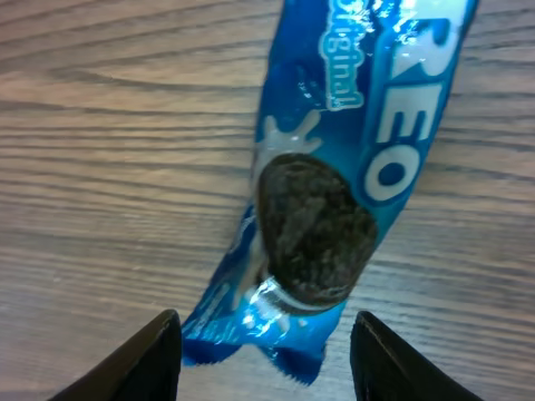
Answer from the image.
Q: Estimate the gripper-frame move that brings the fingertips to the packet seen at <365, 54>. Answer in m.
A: Move 0.025 m right, 0.067 m up and 0.023 m forward.
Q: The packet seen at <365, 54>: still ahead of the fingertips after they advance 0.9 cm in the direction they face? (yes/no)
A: Yes.
